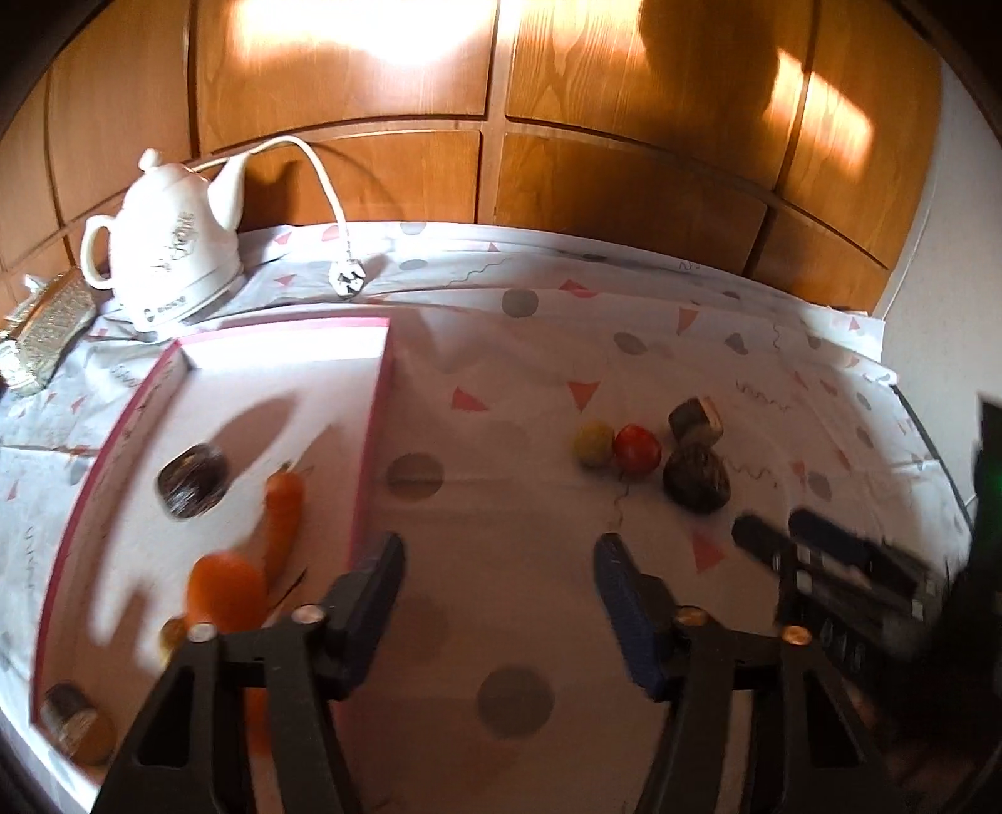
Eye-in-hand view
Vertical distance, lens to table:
16 cm
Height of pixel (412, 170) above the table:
9 cm
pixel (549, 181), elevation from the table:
9 cm
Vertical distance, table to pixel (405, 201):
5 cm
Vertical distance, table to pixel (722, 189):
14 cm
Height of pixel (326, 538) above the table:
0 cm
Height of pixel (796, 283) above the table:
6 cm
